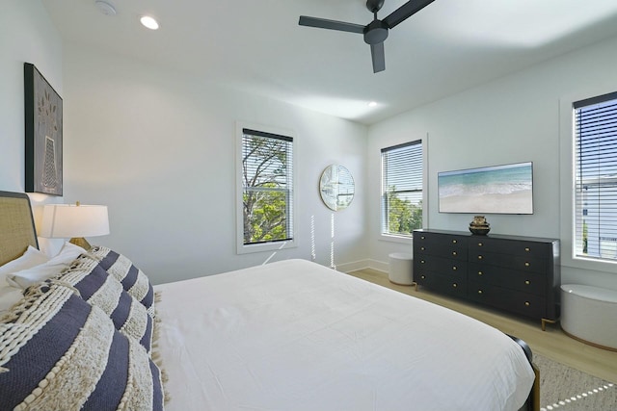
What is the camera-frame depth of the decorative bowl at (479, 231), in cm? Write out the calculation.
Edges: (469, 229), (490, 230)
Actual span across the view ≈ 25.9 cm
Apparent span = √((490 - 469)² + (230 - 229)²) = 21 px
Focal length ≈ 240 px
Depth = focal length × actual span / apparent span = 240 × 25.9 / 21 = 296.0 cm
